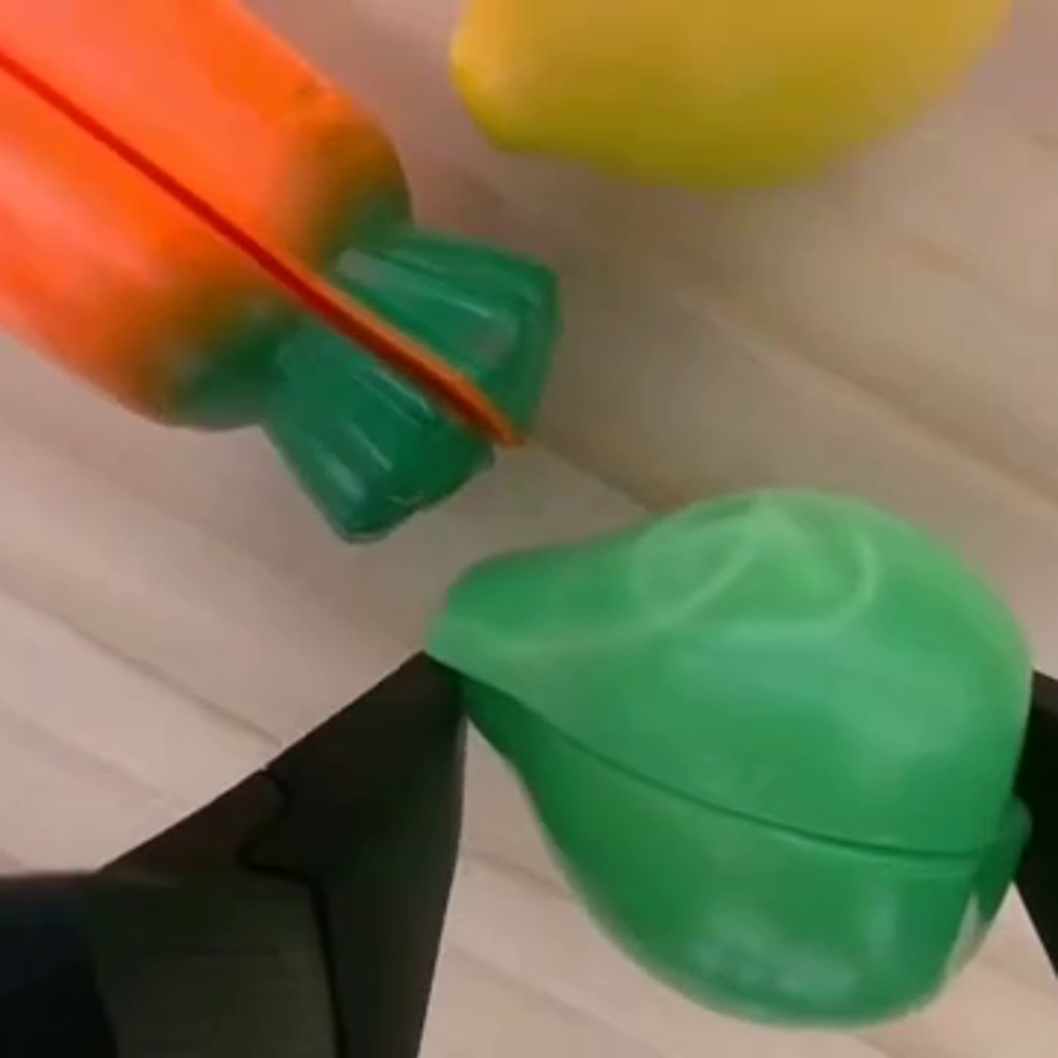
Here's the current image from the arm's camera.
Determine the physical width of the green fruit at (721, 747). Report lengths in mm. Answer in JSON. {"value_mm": 47}
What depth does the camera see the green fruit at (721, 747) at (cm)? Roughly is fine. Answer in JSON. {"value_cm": 8}
